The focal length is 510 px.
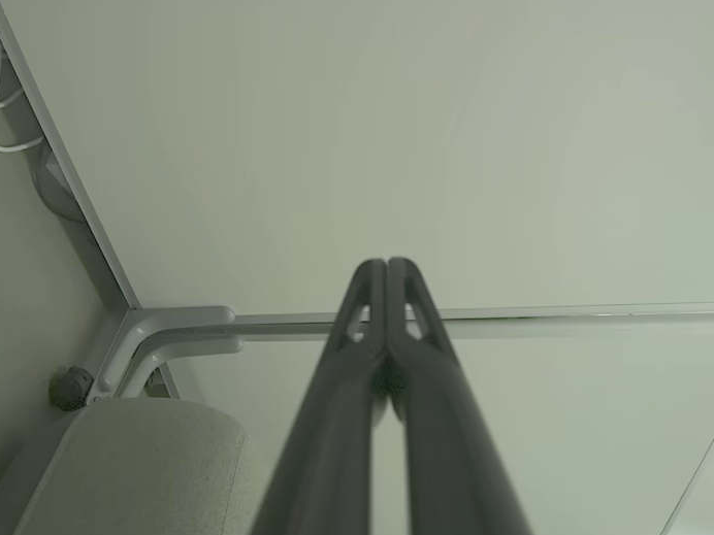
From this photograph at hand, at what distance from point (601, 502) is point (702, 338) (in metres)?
0.634

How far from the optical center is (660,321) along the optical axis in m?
0.876

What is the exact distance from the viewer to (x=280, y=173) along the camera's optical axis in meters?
0.736

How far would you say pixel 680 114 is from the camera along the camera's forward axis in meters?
0.629

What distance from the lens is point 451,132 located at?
673mm

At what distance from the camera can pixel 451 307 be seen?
887mm

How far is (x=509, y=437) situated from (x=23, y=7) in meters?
1.138

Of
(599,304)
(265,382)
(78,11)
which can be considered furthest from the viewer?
(265,382)

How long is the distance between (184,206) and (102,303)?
310 millimetres

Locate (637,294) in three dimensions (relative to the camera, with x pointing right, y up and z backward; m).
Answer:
(0.493, -0.048, -0.844)

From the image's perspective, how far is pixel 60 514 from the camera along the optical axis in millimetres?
584

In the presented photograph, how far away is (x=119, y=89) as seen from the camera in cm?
66.5

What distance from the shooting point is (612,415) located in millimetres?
1059

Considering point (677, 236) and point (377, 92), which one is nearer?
point (377, 92)

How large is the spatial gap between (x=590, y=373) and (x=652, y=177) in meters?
0.447

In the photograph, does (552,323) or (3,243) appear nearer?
(3,243)

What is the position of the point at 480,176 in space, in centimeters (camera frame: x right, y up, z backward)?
(18.2, 13.2, -71.5)

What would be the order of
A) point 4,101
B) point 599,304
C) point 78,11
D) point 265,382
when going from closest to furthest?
1. point 78,11
2. point 4,101
3. point 599,304
4. point 265,382

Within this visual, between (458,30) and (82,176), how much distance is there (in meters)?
0.574

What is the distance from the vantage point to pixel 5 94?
71.3 centimetres

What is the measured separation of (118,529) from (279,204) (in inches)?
17.69

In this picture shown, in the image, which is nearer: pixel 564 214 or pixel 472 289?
pixel 564 214

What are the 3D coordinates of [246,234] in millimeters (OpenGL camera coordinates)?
(-172, 53, -813)
